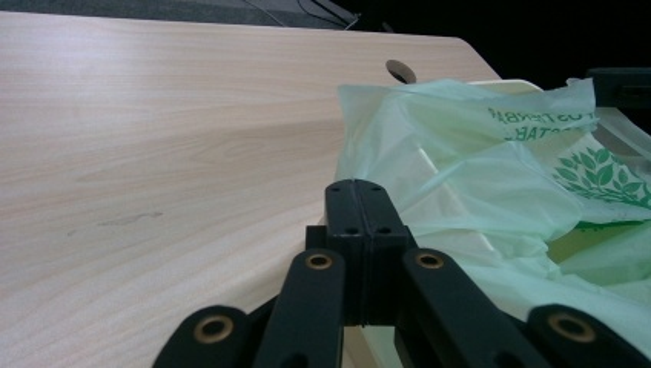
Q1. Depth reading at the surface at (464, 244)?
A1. about 13.5 centimeters

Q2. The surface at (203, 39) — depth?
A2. about 33.7 centimeters

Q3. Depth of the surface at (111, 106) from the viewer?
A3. about 25.3 centimeters

